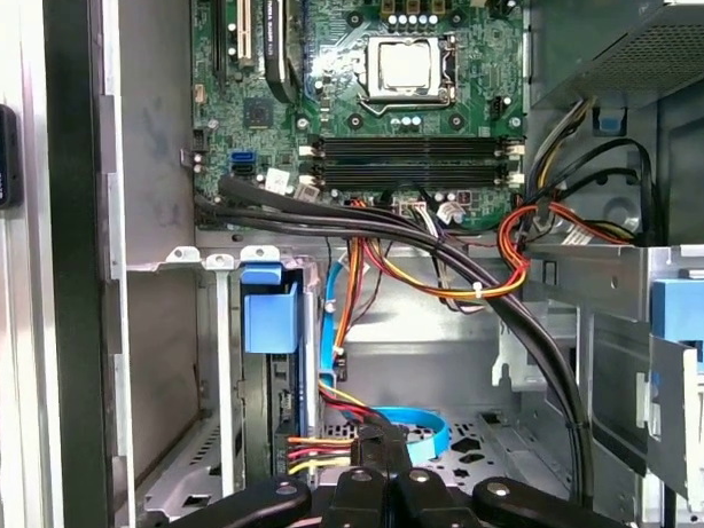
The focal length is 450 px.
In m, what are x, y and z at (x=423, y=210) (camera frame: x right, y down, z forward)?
(0.049, -0.037, 0.312)

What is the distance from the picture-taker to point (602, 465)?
0.763ft

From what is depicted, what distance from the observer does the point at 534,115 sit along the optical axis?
34.8cm

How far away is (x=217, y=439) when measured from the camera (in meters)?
0.29

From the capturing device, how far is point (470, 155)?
33.4 centimetres

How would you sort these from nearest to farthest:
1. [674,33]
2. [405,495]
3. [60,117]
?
[405,495] < [60,117] < [674,33]

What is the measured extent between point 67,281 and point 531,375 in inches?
10.80

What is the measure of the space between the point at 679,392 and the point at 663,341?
2.0cm

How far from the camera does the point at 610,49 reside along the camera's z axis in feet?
0.79

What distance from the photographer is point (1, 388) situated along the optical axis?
1.203 ft

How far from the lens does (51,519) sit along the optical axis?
36.8 centimetres

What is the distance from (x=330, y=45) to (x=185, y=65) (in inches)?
4.25

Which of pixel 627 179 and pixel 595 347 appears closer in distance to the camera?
pixel 595 347

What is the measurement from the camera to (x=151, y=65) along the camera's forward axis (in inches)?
10.95

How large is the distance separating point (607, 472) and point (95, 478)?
0.794 feet

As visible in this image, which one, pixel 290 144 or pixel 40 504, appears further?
pixel 40 504

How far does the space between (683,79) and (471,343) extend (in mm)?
229

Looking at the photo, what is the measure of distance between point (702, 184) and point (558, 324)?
5.23 inches

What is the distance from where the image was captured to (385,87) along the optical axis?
33.3cm

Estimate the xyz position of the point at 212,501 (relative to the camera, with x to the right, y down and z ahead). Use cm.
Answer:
(-6.8, 11.5, 21.8)

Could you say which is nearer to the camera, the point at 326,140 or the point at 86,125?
the point at 86,125

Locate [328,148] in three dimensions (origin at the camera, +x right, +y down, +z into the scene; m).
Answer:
(-0.017, -0.085, 0.333)

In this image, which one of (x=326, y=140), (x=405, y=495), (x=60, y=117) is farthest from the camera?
(x=326, y=140)
